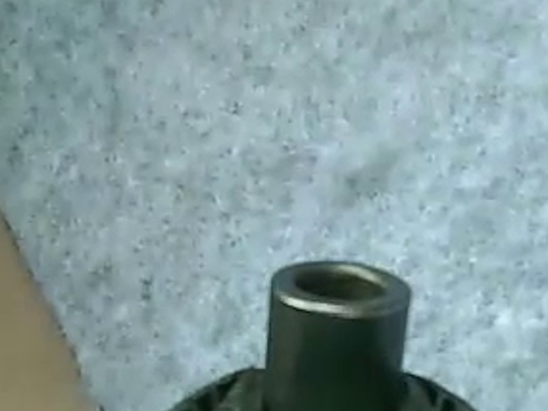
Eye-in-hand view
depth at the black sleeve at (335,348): 10.5 cm
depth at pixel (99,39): 21.8 cm
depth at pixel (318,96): 18.4 cm
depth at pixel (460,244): 16.2 cm
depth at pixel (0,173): 22.5 cm
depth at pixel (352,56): 18.2 cm
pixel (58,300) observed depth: 20.7 cm
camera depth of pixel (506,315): 15.5 cm
